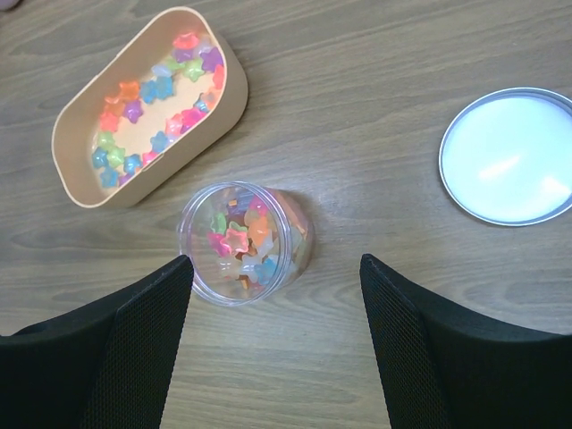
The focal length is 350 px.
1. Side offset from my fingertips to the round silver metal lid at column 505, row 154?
14.6 cm right
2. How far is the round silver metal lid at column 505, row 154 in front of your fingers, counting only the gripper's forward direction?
9.2 cm
